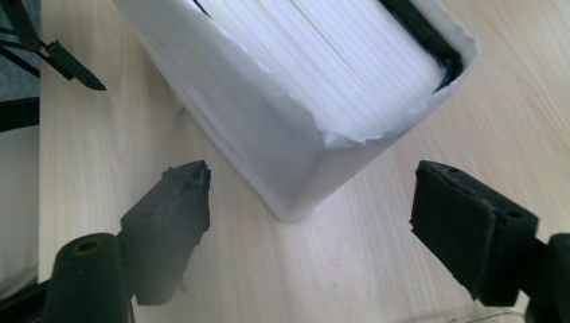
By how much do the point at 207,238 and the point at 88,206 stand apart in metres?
0.108

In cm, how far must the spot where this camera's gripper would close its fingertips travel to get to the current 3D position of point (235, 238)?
15.9

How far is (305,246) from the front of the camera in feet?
0.825

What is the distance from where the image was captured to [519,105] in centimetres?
30.0

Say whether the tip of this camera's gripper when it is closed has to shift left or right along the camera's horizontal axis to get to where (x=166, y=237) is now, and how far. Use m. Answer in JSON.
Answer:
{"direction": "left", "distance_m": 0.036}

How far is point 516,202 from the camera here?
0.890 feet

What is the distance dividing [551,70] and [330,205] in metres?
0.288

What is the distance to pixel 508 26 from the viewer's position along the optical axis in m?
0.329

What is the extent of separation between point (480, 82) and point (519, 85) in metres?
0.042

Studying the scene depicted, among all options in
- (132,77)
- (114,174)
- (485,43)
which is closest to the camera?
(114,174)

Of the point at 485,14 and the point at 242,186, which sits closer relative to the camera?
the point at 242,186

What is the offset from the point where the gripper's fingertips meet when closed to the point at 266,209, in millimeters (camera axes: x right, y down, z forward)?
(-24, 36, 145)

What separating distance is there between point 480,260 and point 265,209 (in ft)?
0.659

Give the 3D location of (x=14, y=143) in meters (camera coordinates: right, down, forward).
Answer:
(-0.334, -0.022, 0.359)

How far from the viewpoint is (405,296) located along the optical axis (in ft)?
0.800

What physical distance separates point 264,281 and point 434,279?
0.479 ft

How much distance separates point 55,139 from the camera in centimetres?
26.6

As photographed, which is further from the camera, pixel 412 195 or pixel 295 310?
pixel 412 195

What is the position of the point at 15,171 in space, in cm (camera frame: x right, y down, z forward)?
(-31.8, 1.2, 34.2)

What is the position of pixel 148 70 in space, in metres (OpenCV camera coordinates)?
(-0.136, -0.091, 0.292)

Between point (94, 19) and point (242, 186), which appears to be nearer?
point (242, 186)

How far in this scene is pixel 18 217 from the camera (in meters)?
0.335

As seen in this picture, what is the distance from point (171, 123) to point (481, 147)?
30.3cm

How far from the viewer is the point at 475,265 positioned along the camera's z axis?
7.0cm

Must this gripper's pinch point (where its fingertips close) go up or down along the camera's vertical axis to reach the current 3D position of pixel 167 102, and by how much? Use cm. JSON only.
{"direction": "up", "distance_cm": 6.3}

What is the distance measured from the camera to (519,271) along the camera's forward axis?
65 mm

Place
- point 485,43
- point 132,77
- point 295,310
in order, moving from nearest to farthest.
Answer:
point 295,310 → point 132,77 → point 485,43
